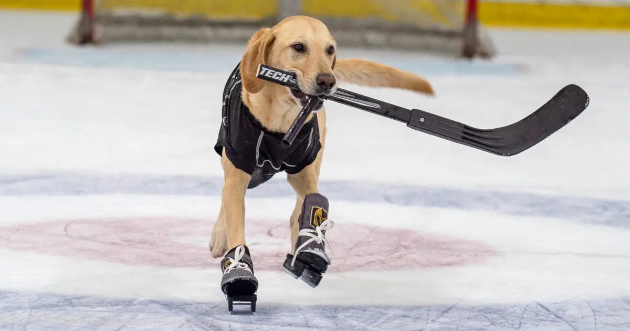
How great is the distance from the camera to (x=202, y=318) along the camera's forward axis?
14.9ft

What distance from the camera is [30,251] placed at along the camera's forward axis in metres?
5.67

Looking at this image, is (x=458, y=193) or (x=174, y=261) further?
(x=458, y=193)

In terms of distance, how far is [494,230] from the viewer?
21.5 ft

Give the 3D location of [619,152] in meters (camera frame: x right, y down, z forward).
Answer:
(1.59, -0.07, 9.44)

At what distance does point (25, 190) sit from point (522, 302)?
2.86 m

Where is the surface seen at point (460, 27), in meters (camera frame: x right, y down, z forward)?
(1.29, -1.22, 15.98)

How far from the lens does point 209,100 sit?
1169cm

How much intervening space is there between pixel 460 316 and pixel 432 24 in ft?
38.1

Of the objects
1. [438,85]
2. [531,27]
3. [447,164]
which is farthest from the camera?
[531,27]

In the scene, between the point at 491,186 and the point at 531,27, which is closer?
the point at 491,186

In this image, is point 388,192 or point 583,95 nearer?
point 583,95

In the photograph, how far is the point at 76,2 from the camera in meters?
20.8

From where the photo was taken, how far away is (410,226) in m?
6.59

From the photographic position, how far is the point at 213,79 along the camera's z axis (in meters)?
13.1

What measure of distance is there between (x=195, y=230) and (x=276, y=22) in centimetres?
939

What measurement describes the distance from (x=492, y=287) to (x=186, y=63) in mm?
9524

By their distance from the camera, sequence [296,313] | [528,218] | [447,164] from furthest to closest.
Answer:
[447,164], [528,218], [296,313]

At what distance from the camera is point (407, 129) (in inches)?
409

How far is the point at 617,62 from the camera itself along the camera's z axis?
16031 millimetres

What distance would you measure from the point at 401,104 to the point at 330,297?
6645 mm

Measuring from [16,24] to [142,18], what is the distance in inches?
113

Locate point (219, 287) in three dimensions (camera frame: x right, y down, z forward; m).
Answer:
(-0.27, 0.35, 5.10)
